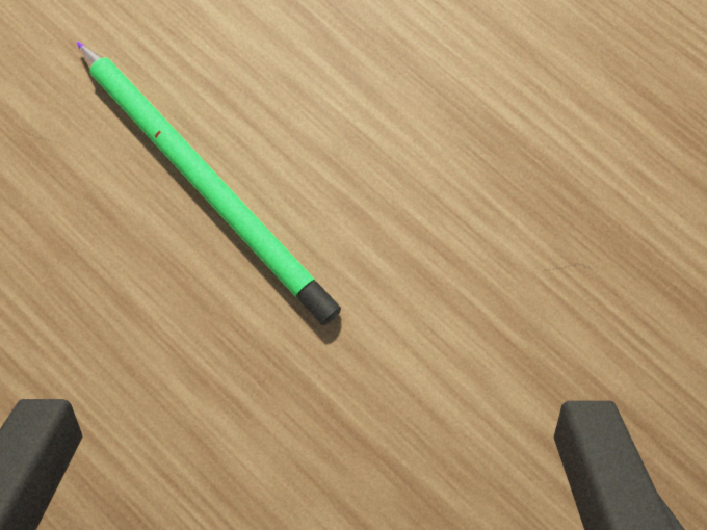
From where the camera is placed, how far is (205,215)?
0.209m

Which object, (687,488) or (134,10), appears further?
(134,10)

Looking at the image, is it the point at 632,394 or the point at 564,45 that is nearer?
the point at 632,394

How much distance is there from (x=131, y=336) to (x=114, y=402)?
2.2cm

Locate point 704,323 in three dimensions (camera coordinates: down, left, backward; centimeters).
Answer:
(2.0, -11.7, -20.0)

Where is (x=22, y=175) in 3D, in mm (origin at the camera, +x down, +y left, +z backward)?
(-32, 116, -213)

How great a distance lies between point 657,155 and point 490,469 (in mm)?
124

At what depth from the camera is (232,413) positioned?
0.195 meters

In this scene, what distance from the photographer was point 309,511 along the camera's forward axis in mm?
189

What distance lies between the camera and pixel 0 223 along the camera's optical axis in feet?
0.686

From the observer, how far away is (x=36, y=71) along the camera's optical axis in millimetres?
221

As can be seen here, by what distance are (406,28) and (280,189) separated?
7.7cm

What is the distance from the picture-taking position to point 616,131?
0.214 metres

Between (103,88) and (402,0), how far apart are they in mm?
115

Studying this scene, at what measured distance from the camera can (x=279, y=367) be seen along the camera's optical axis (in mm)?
198

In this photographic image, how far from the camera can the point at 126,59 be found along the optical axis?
0.727ft
